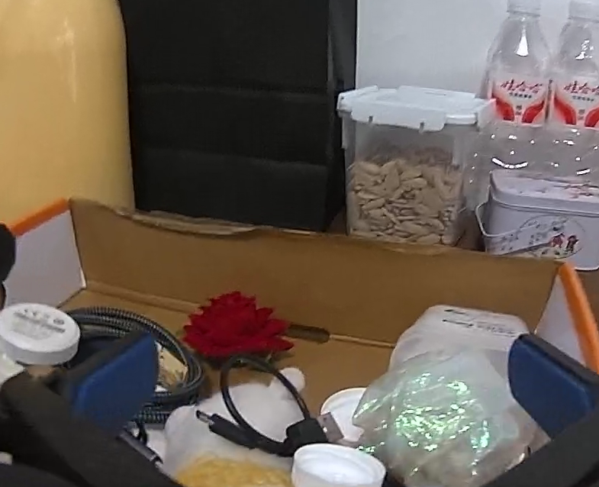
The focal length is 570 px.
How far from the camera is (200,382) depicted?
278 mm

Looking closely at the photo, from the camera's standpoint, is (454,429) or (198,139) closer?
(454,429)

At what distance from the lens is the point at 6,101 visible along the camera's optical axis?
1.288 ft

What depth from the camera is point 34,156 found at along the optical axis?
411mm

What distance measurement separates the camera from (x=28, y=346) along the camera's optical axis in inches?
8.76

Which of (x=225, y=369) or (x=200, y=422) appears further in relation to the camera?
(x=225, y=369)

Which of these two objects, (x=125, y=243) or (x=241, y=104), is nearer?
(x=125, y=243)

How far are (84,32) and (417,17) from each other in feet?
1.049

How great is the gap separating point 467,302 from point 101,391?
0.815 feet

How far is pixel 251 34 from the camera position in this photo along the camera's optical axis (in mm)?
468

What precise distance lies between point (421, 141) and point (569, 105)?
161 mm

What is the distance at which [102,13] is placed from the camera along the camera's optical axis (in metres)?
0.410

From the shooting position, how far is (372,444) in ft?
0.615

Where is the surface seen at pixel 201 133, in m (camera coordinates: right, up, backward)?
(-0.092, 0.101, -0.516)

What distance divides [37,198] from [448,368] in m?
0.358

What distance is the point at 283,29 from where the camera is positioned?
17.92 inches

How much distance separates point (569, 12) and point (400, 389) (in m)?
0.439

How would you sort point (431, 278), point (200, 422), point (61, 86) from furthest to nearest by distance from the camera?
point (61, 86) > point (431, 278) > point (200, 422)

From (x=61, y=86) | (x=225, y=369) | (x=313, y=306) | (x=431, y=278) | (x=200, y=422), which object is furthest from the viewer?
(x=61, y=86)

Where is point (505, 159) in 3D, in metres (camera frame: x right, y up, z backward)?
(0.190, 0.077, -0.497)

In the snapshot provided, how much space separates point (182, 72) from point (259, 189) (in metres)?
0.132

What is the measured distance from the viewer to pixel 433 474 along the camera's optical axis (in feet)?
0.571

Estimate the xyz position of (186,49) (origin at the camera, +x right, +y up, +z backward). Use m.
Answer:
(-0.106, 0.177, -0.495)
